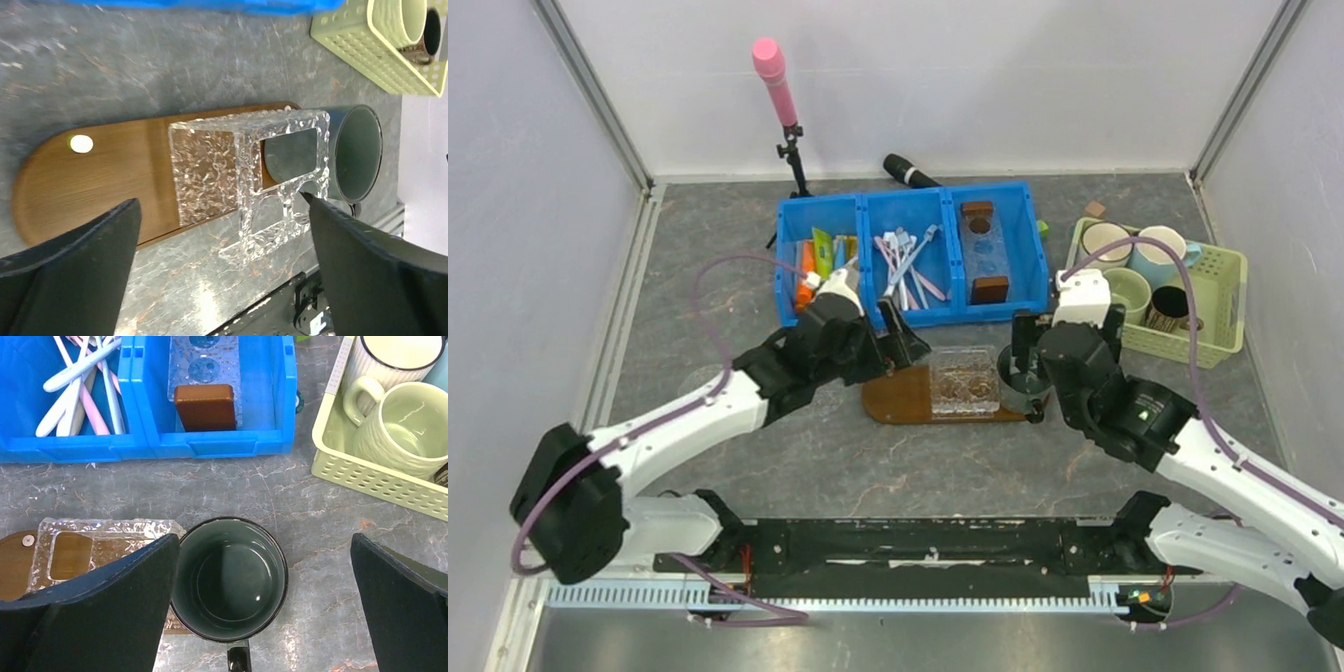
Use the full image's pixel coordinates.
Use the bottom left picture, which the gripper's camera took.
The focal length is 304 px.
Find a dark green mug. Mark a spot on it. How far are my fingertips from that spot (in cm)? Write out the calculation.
Where the fingertips would meet: pixel (264, 538), depth ~ 15.0 cm
Dark green mug: pixel (228, 578), depth ~ 29.5 cm
Ahead = object depth - fingertip depth = 29.5 - 15.0 = 14.5 cm
Right of the fingertips ~ -3.7 cm
Down from the fingertips ~ 5.4 cm
Distance = sqrt(ahead**2 + right**2 + down**2) = sqrt(14.5**2 + (-3.7)**2 + 5.4**2) = 15.9 cm
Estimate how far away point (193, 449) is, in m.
0.326
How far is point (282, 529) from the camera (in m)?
0.350
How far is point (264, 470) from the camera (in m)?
0.370
